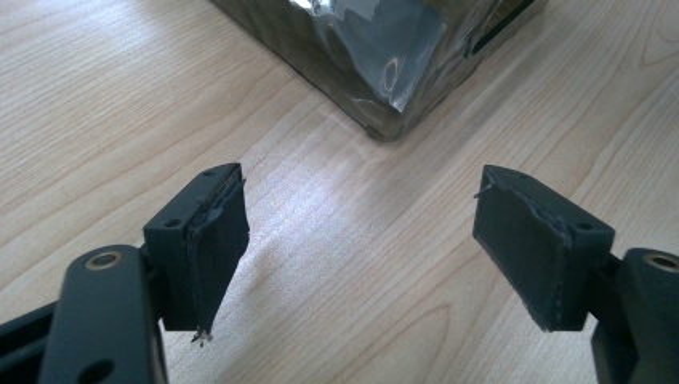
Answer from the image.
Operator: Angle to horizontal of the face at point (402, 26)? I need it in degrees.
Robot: 90
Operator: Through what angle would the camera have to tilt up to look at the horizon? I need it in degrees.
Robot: 66
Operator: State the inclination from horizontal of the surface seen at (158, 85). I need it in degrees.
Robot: 0
